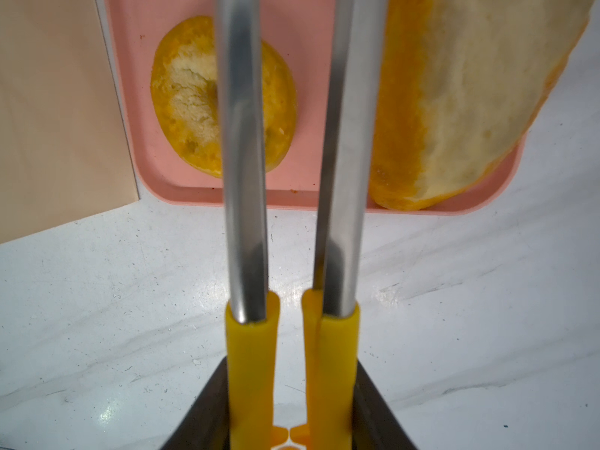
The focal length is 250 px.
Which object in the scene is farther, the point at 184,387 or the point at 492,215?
the point at 184,387

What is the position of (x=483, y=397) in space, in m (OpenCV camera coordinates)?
(0.157, 0.138, 0.222)

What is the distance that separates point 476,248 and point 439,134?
11.1 centimetres

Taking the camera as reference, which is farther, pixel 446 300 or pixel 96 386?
pixel 96 386

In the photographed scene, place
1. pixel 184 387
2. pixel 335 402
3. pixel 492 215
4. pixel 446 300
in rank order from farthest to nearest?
1. pixel 184 387
2. pixel 446 300
3. pixel 492 215
4. pixel 335 402

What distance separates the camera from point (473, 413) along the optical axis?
0.23 m

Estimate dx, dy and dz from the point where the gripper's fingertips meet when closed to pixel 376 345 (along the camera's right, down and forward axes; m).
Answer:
(0.070, 0.048, 0.128)

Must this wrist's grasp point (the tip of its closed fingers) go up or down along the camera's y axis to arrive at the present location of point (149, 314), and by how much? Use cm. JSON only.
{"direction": "down", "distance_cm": 3.5}

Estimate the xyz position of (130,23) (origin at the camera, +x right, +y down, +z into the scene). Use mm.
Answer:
(-122, -136, 176)

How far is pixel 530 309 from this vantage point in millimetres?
196

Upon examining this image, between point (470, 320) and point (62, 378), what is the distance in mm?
456

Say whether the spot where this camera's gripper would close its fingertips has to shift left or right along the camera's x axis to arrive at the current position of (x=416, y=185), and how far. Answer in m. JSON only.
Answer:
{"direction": "right", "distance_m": 0.066}

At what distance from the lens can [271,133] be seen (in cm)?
15.0

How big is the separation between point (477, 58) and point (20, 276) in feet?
1.41

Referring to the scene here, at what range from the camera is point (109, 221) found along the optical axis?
0.748 ft

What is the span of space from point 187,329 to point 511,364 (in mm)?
287

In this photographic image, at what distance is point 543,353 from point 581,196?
0.12 meters

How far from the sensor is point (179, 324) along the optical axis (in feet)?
0.82

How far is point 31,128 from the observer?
15.7 centimetres

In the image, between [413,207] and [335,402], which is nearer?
[335,402]

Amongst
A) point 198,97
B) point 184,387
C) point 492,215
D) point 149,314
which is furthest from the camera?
point 184,387

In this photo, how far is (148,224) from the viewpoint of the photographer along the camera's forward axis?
8.77 inches

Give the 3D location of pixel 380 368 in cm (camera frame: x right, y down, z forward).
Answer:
(7.2, 12.1, 22.9)

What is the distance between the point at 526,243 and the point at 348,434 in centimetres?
18.6

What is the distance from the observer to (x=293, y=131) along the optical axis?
0.16 m

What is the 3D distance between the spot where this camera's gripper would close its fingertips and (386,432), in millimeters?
39

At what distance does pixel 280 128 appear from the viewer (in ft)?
0.49
